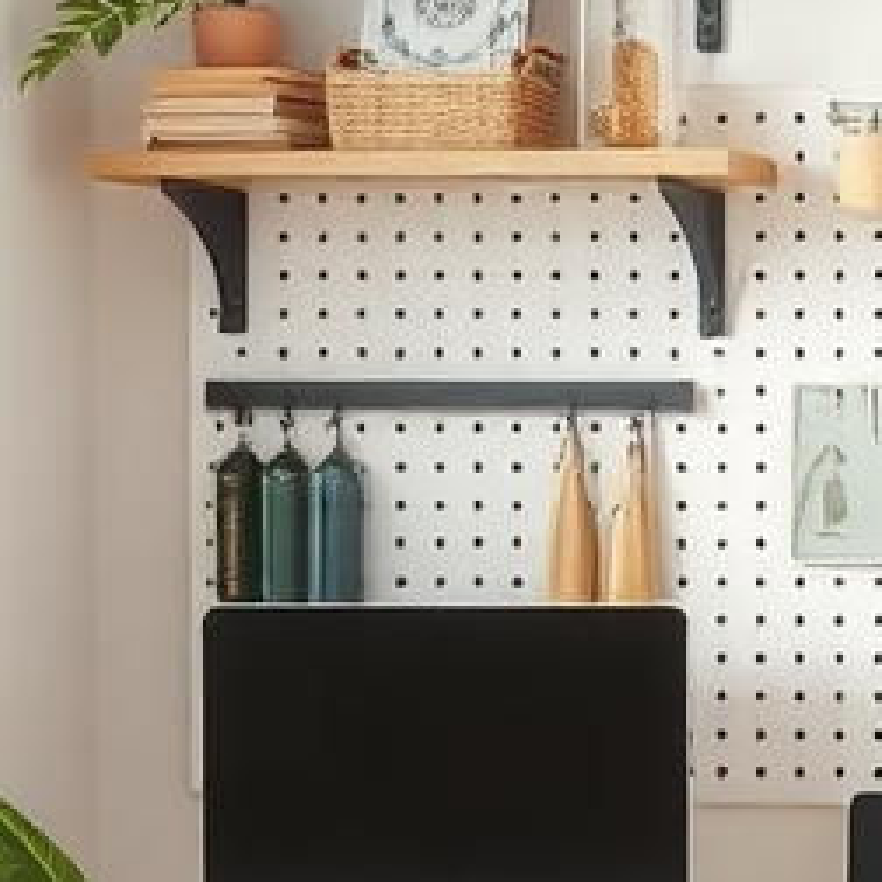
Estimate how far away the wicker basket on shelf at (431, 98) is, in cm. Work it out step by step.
Edges: (324, 105), (563, 94)
Physical size ≈ 24.4 cm
Apparent size = √((563 - 324)² + (105 - 94)²) = 239 px
Focal length ≈ 3430 px
Depth = focal length · physical size / apparent size = 3430 · 24.4 / 239 = 350.2 cm
